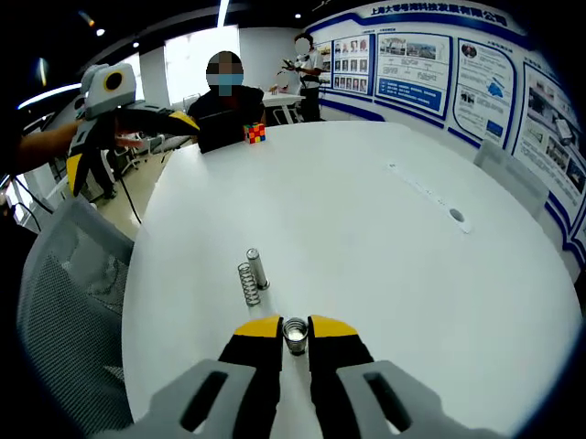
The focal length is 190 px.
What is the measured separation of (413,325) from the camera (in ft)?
0.528

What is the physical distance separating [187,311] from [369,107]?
3120 millimetres

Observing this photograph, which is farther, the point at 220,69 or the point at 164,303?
the point at 220,69

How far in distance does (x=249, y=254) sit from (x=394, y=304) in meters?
0.163

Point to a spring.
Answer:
(295, 336)

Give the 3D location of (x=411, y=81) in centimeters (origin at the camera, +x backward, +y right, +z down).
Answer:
(-148.9, 136.0, -170.7)

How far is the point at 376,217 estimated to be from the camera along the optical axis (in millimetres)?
290

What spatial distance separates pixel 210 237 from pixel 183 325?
0.135m

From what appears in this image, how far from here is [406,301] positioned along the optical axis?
0.602 feet

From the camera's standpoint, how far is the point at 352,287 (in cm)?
20.3

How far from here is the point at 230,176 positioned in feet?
1.319

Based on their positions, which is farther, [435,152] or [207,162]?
[435,152]

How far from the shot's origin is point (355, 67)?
2162 mm

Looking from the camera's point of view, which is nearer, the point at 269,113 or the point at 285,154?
the point at 285,154

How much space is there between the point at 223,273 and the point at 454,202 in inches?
18.60

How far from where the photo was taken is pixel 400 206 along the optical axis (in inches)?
12.31

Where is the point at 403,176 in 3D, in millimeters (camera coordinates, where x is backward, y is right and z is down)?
(-397, 253, -117)

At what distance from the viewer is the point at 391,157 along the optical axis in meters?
0.478
